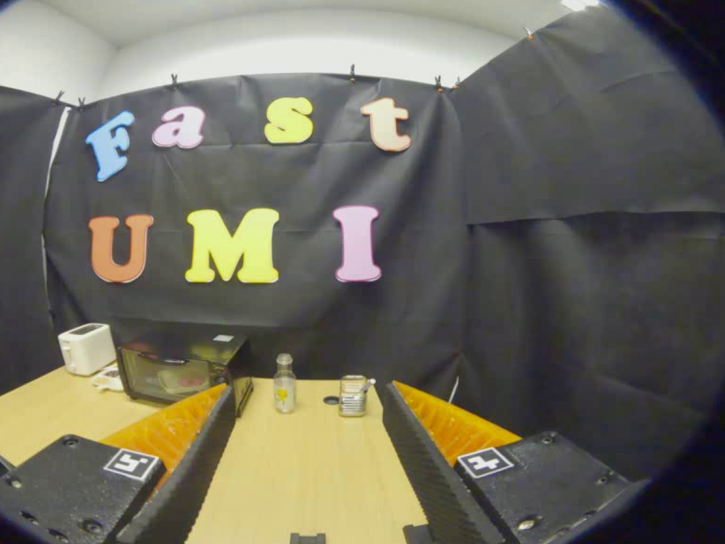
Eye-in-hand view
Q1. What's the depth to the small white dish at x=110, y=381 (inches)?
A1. About 25.9in.

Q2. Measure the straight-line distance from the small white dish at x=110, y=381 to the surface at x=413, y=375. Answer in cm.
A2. About 114.6cm.

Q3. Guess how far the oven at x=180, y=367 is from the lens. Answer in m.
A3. About 0.624m.

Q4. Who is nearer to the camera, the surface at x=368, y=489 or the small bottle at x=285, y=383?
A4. The surface at x=368, y=489.

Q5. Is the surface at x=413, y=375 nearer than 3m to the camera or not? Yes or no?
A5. Yes.

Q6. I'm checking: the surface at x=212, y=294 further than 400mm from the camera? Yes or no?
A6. Yes.

